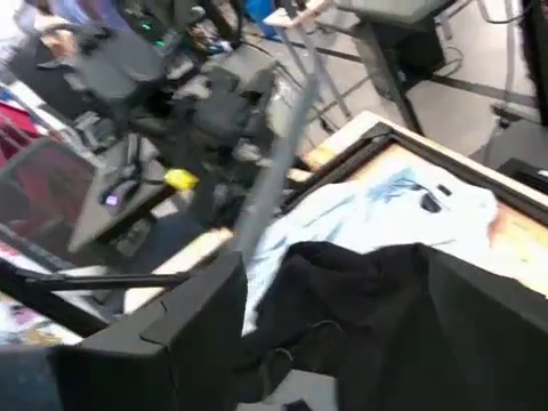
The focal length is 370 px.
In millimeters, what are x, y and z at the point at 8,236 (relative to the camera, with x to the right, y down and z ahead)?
(-799, 95, 1186)

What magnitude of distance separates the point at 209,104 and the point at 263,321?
387 millimetres

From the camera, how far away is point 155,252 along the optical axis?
1.52 meters

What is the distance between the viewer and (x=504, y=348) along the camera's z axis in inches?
2.77

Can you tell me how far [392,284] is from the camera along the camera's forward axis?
0.52 metres

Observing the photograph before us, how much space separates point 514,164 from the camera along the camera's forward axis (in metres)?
0.89

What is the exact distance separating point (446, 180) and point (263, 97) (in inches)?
13.86

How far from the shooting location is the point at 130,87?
0.32m

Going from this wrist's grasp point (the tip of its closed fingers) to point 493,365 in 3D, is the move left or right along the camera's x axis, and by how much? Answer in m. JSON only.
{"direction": "right", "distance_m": 0.026}

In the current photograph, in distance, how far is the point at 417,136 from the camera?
73.0cm

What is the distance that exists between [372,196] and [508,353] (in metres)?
0.62

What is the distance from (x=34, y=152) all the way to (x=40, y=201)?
0.25 m

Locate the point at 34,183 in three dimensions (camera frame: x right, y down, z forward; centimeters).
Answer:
(-84.4, -7.9, 138.3)

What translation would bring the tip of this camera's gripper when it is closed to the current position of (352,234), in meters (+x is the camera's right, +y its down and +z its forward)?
(0.119, 0.033, 0.540)

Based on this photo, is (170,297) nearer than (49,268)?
Yes

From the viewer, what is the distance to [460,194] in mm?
546

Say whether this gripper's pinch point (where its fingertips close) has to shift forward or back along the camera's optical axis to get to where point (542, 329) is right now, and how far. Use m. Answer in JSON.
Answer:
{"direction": "back", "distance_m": 0.048}

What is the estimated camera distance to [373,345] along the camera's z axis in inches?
18.85

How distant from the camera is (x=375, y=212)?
651 millimetres

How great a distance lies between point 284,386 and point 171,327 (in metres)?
0.51

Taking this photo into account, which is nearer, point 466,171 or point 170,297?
point 170,297

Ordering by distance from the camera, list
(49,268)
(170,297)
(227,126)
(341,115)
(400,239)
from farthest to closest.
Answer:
(341,115), (49,268), (400,239), (227,126), (170,297)

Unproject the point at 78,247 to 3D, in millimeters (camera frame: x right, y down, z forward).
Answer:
(-528, 113, 1050)

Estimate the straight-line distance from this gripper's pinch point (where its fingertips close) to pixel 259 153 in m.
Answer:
0.32

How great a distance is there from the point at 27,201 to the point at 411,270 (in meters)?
1.30

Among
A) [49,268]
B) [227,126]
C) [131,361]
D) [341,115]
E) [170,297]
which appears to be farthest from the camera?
[341,115]

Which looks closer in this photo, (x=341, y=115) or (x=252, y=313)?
(x=252, y=313)
